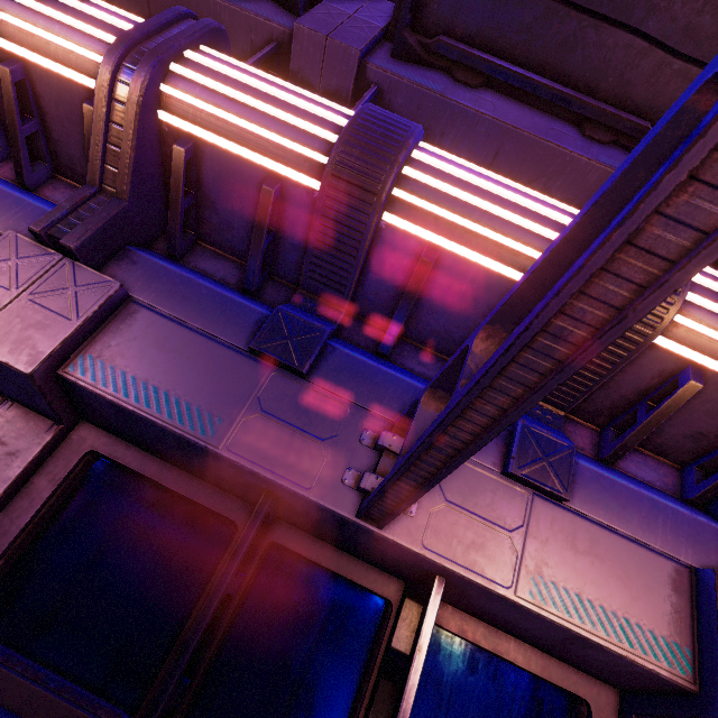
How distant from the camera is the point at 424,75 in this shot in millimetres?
4453

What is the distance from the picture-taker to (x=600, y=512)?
234cm

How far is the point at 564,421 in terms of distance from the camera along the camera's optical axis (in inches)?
110

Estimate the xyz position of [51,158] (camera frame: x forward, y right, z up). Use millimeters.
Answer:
(2939, -2521, 1640)

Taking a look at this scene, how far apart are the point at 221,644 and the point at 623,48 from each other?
6714 millimetres

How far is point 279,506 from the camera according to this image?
234 centimetres

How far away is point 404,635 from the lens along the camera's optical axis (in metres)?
2.27

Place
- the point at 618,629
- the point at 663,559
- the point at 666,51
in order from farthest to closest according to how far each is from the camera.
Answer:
the point at 666,51 → the point at 663,559 → the point at 618,629

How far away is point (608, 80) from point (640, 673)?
223 inches

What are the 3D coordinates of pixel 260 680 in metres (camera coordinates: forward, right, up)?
(2.25, -0.62, -2.02)

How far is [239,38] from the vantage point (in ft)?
15.3

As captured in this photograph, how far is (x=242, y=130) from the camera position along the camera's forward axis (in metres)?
2.33

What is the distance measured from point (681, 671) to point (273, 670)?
239 centimetres

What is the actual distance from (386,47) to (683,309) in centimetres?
471

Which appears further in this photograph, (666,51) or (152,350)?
(666,51)

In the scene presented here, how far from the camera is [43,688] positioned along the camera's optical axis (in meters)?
1.97

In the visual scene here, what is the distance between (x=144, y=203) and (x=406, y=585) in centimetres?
328

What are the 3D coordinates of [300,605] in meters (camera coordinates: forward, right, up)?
(2.46, -0.40, -1.68)

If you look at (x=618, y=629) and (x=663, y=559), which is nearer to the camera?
(x=618, y=629)

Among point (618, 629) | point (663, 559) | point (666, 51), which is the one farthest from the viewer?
point (666, 51)

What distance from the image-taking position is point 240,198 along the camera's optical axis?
2598 mm

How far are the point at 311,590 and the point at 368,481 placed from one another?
3.58 ft

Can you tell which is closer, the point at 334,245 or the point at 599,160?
the point at 334,245
